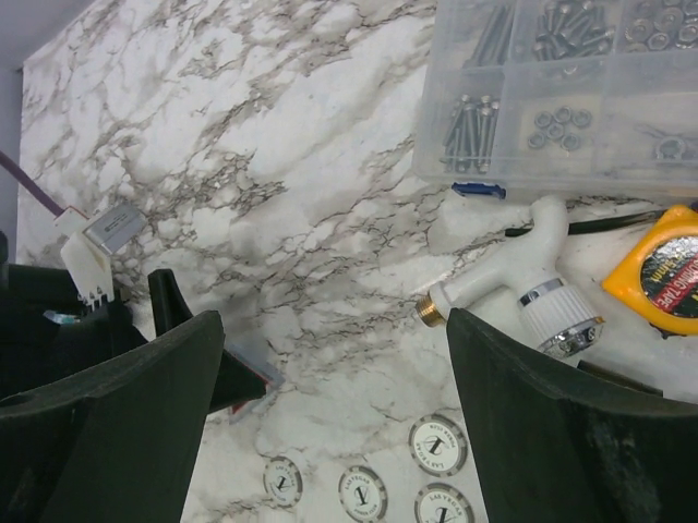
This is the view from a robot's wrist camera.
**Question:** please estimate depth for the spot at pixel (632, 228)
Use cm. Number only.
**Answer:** 23.8

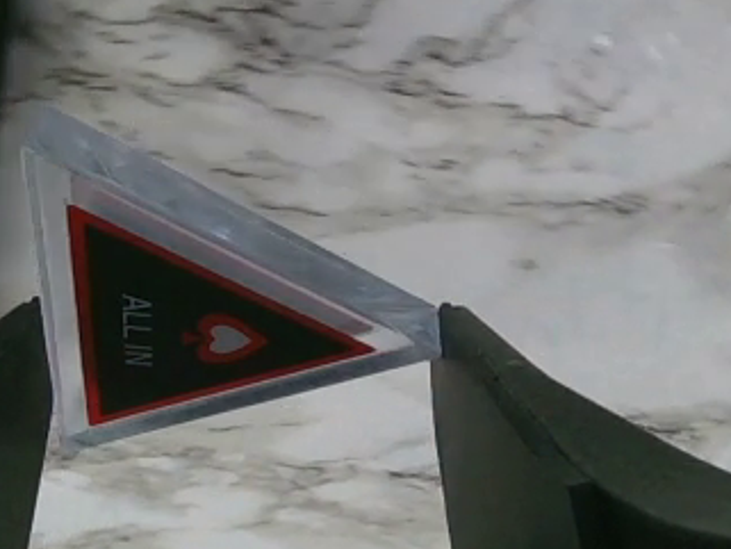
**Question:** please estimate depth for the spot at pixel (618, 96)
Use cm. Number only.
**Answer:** 20.1

